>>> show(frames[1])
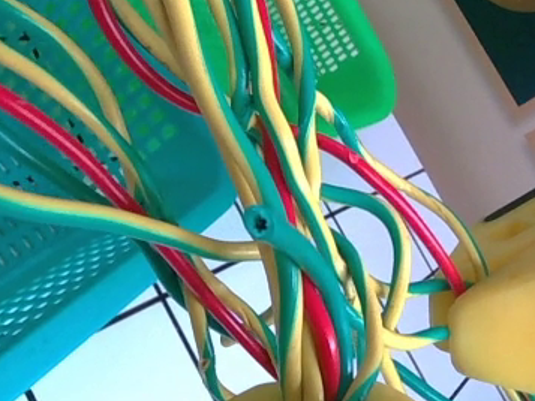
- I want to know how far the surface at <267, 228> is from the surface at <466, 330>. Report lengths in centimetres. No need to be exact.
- 6 cm
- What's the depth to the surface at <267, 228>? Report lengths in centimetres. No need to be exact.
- 8 cm
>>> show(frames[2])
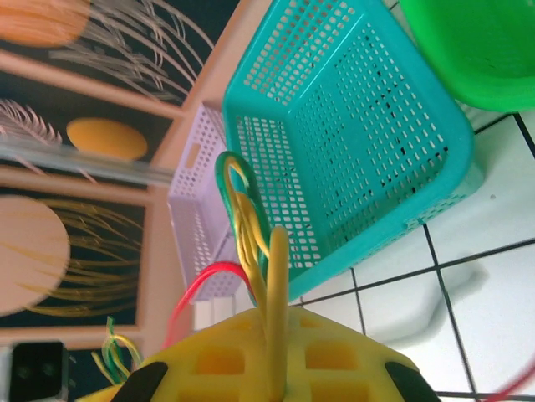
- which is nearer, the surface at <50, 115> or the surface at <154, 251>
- the surface at <50, 115>
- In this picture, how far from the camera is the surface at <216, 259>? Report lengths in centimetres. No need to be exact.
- 52 cm
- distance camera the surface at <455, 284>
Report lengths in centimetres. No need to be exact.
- 28 cm
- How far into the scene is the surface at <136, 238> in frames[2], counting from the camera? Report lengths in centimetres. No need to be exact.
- 85 cm
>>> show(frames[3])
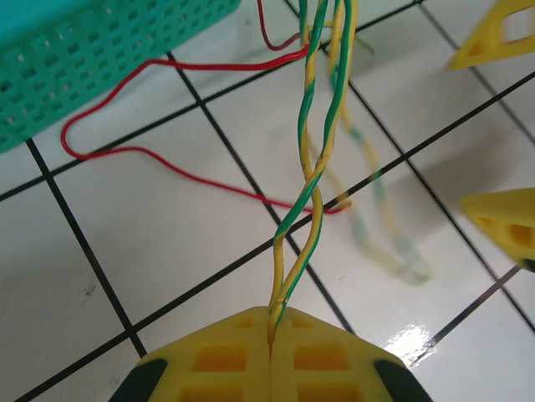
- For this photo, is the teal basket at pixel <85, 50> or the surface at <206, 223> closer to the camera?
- the teal basket at pixel <85, 50>
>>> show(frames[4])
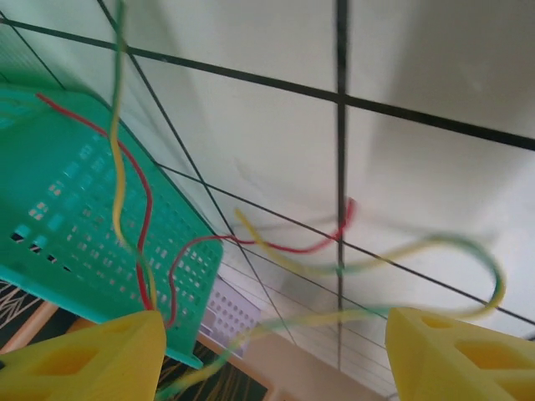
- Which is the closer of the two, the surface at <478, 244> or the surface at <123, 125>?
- the surface at <478, 244>
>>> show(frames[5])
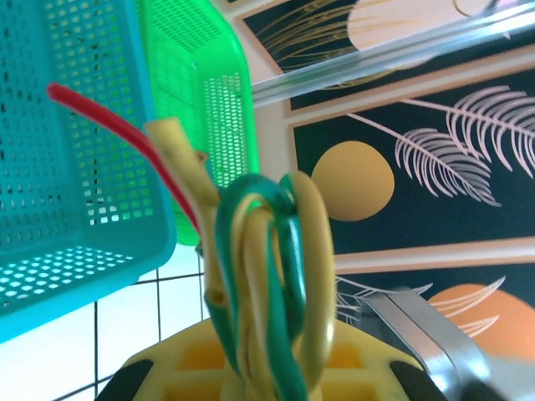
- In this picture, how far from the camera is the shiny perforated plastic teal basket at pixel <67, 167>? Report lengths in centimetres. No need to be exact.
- 35 cm
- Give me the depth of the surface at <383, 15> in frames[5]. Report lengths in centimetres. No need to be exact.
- 61 cm
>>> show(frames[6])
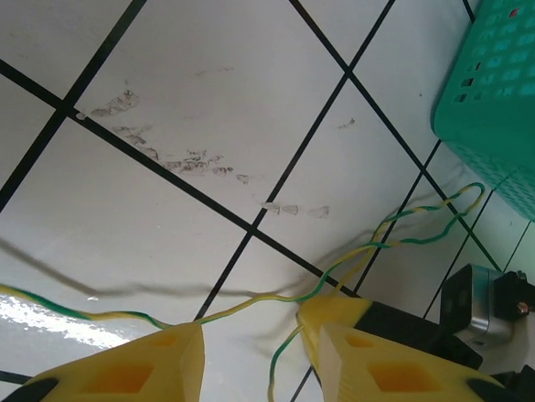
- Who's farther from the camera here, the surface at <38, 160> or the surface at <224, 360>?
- the surface at <224, 360>
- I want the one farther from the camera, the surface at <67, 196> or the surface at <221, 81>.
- the surface at <221, 81>
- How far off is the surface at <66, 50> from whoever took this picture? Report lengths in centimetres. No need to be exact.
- 12 cm
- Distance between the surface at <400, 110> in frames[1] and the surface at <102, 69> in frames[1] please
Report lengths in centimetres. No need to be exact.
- 48 cm
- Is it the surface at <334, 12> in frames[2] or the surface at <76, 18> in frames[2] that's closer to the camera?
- the surface at <334, 12> in frames[2]
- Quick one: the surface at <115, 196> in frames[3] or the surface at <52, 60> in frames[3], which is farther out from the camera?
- the surface at <115, 196> in frames[3]
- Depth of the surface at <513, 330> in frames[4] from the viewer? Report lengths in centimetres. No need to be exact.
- 16 cm
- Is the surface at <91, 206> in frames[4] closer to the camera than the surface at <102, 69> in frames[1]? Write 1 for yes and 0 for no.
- 1
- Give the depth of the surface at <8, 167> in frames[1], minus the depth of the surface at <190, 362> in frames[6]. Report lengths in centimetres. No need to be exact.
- 28 cm
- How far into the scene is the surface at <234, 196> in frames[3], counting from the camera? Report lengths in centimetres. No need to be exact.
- 20 cm
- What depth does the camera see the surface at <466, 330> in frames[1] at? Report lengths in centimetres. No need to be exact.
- 12 cm
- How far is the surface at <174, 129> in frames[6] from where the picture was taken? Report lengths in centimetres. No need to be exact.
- 15 cm
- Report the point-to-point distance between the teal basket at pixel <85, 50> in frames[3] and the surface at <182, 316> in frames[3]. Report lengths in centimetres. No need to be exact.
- 14 cm
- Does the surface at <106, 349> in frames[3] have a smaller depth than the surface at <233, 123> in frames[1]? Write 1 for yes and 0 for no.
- 0
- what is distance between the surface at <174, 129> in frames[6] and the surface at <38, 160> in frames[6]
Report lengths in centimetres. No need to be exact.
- 5 cm
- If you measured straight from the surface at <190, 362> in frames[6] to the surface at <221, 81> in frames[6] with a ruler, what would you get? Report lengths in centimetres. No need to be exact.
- 12 cm
